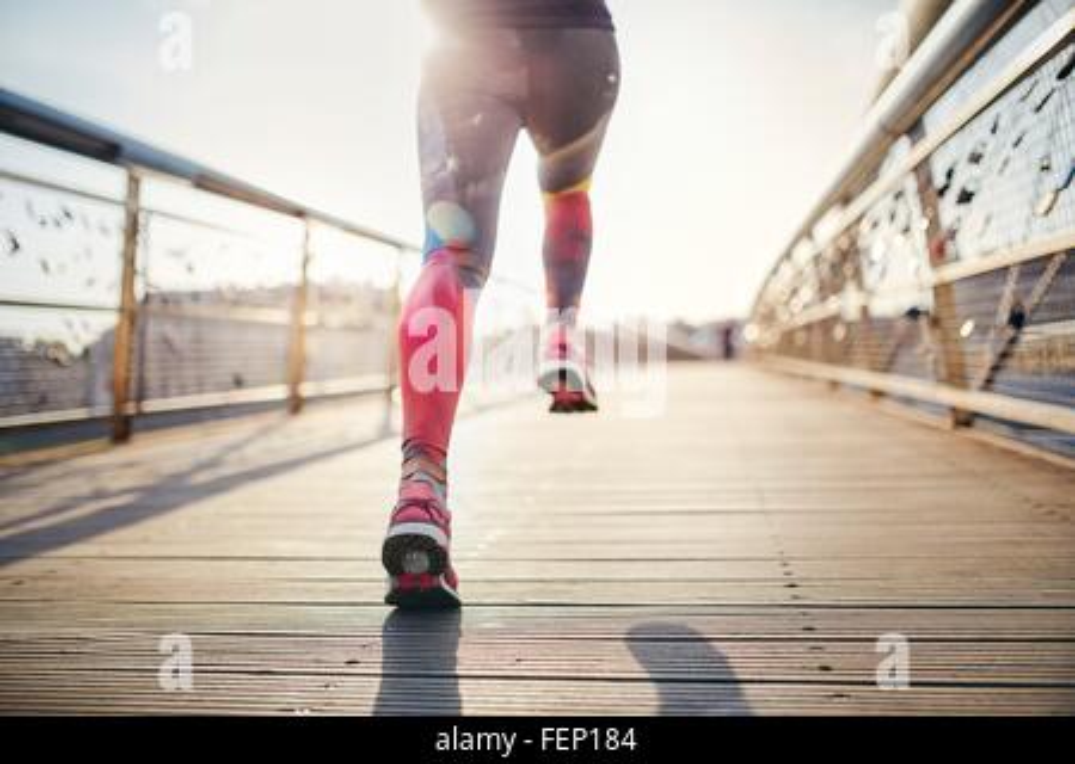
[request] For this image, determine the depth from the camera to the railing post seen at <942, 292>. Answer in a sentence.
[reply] The railing post seen at <942, 292> sits about 9.6 feet away.
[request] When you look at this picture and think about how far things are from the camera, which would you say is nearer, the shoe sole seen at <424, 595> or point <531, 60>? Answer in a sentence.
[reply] The shoe sole seen at <424, 595> is nearer.
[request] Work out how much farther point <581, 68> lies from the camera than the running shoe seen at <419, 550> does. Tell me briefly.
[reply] Approximately 0.8 feet.
